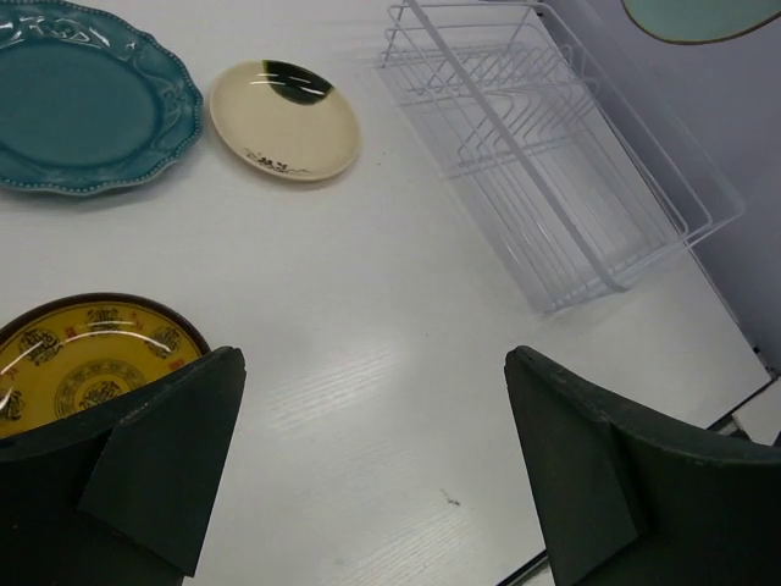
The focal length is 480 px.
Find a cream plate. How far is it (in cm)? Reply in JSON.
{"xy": [281, 116], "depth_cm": 48.8}
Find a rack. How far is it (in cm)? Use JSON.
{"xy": [516, 112], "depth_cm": 66.1}
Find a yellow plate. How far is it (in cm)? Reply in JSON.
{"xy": [79, 350], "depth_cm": 32.2}
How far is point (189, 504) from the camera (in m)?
0.11
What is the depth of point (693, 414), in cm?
54.4
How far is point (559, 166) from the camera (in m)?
0.65
